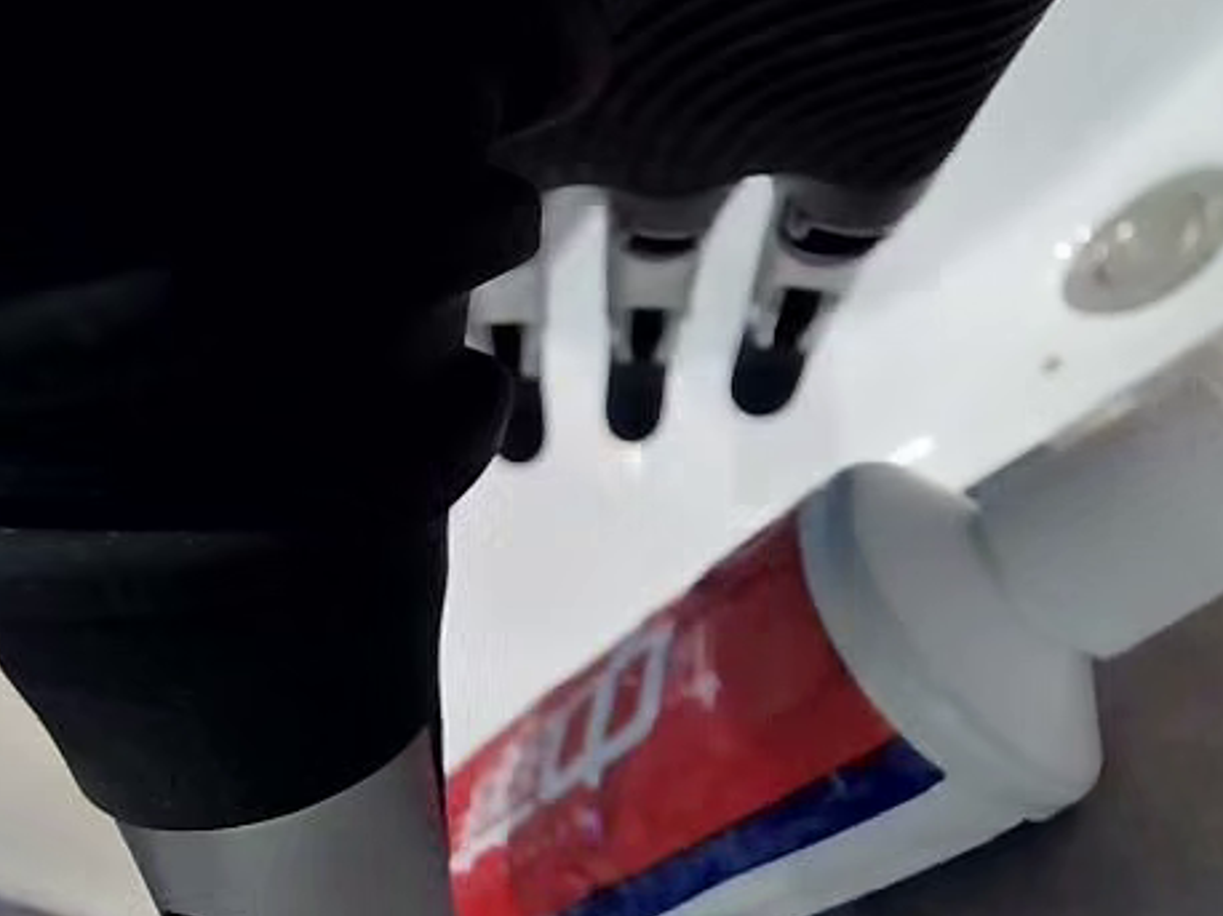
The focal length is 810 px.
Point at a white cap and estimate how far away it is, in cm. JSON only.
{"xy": [1117, 532], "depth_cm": 10.9}
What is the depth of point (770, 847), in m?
0.121
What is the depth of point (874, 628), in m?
0.109
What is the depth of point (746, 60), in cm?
7.1
